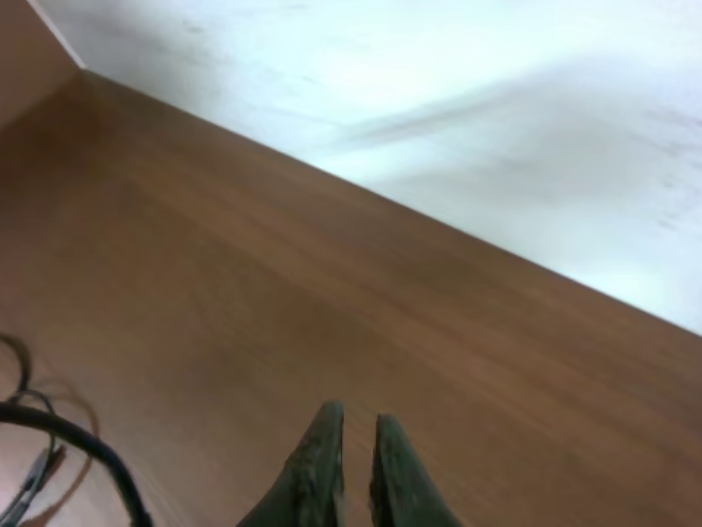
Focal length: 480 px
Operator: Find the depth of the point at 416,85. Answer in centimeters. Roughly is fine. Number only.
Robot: 40
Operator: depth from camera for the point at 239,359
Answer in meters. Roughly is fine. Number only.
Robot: 0.50
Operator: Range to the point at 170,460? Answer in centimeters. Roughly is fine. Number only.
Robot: 45
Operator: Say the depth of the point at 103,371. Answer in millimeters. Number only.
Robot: 528
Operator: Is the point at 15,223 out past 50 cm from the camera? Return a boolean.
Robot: true
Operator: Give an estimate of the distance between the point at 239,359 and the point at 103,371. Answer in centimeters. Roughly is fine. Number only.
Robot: 16
